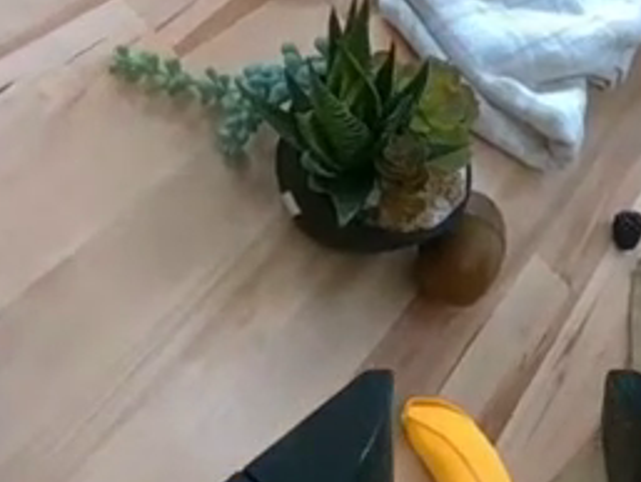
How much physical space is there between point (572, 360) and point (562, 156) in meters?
0.14

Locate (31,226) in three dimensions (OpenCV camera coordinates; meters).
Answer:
(-0.124, -0.006, 0.375)

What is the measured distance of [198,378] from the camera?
1.245 feet

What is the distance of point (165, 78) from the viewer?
428mm

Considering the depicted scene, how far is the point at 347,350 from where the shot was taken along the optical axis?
1.378 feet

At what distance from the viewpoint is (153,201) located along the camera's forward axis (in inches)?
15.99

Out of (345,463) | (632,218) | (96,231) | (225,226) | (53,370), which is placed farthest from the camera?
(632,218)

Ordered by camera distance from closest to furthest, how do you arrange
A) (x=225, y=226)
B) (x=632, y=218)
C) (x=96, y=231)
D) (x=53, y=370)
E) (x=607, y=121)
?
(x=53, y=370), (x=96, y=231), (x=225, y=226), (x=632, y=218), (x=607, y=121)

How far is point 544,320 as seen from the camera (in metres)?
0.49

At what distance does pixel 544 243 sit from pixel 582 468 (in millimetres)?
146

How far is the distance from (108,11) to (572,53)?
30.4 cm

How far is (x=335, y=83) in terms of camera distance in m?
0.36

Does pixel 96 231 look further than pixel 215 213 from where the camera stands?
No

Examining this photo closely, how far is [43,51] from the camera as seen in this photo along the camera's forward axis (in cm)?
41.2

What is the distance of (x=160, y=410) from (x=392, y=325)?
0.442 feet

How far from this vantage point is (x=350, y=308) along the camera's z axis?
1.416 ft

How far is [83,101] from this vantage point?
411mm

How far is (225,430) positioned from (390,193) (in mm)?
131

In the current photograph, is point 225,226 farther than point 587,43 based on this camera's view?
No

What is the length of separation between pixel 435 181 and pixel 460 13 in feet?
0.56

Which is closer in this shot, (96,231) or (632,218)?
(96,231)

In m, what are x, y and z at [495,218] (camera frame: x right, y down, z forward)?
(0.097, -0.012, 0.439)

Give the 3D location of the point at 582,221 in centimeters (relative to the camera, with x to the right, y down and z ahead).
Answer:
(18.3, -1.4, 54.5)
